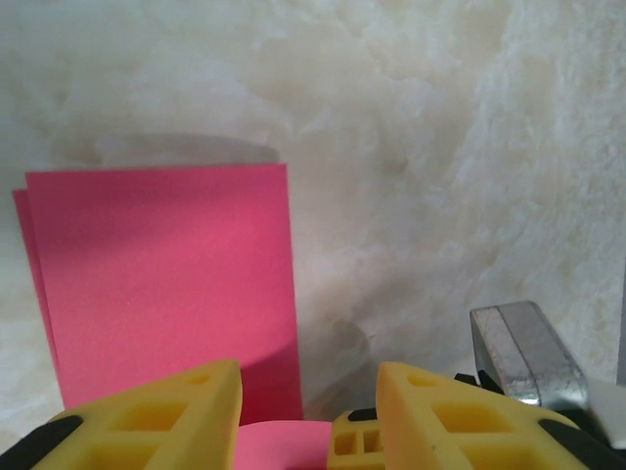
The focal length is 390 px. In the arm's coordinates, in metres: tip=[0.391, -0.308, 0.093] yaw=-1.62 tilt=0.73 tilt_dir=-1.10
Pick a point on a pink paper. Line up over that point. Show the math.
Pink paper: at (275, 445)
Spot straight below the gripper: (197, 309)
Error right in the picture ~ 0.025 m
Error up in the picture ~ -0.058 m
Picture right, in the arm's axes = (cos(yaw), sin(yaw)) = (cos(-1.62), sin(-1.62)) = (-0.049, -0.999)
Picture up, in the arm's axes = (-sin(yaw), cos(yaw)) = (0.999, -0.049)
Move = error right * picture right + error up * picture up = 0.025 * (-0.049, -0.999) + (-0.058) * (0.999, -0.049) = (-0.059, -0.022) m
New position = tip + move = (0.391, -0.308) + (-0.059, -0.022) = (0.332, -0.330) m
Length of the move = sqrt((-0.059)**2 + (-0.022)**2) = 0.063 m
Lined up already (within 0.02 m)? 0.063 >= 0.02, so no
